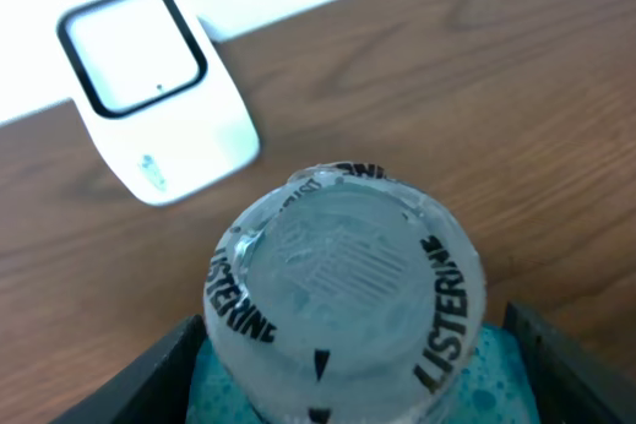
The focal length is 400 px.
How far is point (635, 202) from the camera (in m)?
0.25
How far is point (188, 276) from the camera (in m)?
0.25
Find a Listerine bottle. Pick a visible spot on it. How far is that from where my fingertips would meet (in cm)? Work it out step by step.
Where the fingertips would meet: pixel (346, 347), depth ≈ 9.5 cm
Listerine bottle: pixel (344, 283), depth ≈ 7.1 cm
Ahead = object depth - fingertip depth = 7.1 - 9.5 = -2.4 cm
Right of the fingertips ≈ 0.0 cm
Down from the fingertips ≈ -2.0 cm
Straight-line distance = sqrt(ahead^2 + right^2 + down^2) = sqrt((-2.4)^2 + 0.0^2 + (-2.0)^2) = 3.1 cm
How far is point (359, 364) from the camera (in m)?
0.07
